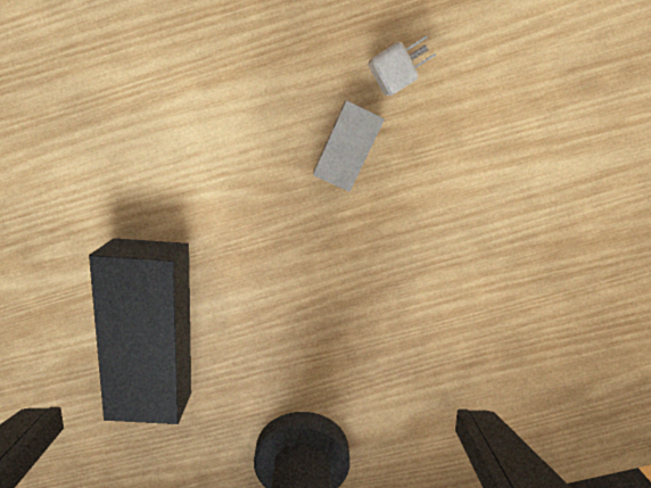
Question: Which is closer to where the photo was taken from, the plug at (396,66) or the point at (205,304)? Tell me briefly.
Answer: The closer one is the plug at (396,66).

Question: How much depth separates the block at (347,146) from the point at (57,449)? Tell me briefly.
Answer: It's 99 mm farther away.

Question: Check whether the distance from the camera to the box at (142,329) is below 600 mm.
Answer: yes

Question: Camera distance of the point at (287,115)? Tell me briefly.
Answer: The depth is 341 mm.

Question: Estimate depth: the point at (590,240). Tell me briefly.
Answer: 377 mm, roughly.

